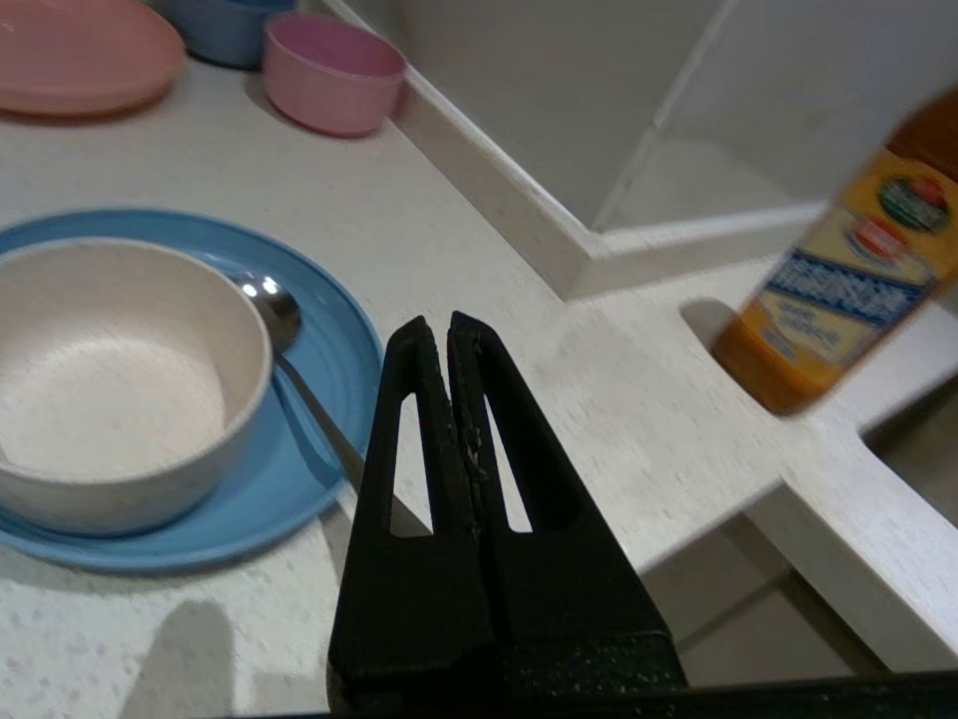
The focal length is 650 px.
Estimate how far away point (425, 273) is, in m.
0.42
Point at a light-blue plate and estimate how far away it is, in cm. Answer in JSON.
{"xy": [273, 490], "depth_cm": 26.3}
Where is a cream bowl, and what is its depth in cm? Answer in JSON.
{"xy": [93, 379], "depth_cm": 27.5}
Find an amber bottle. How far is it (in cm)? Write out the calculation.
Position in the image: (862, 260)
Opposite edges: (846, 187), (939, 296)
Apparent size = sqrt((939 - 846)^2 + (296 - 187)^2) = 143 px
Real size: about 7.4 cm
Distance from the camera = focal length * real size / apparent size = 650 * 7.4 / 143 = 33.6 cm
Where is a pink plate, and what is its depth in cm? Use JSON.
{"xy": [15, 50], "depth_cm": 45.0}
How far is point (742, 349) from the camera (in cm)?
42.4
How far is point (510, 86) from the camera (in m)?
0.45
